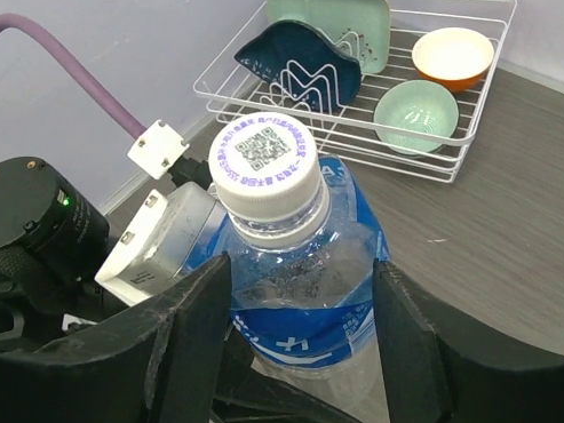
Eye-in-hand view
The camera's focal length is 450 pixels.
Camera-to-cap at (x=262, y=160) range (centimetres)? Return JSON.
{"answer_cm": 11.6}

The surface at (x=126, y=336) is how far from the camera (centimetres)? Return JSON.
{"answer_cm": 8.3}

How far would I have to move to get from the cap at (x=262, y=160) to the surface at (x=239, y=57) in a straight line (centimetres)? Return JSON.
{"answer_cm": 66.0}

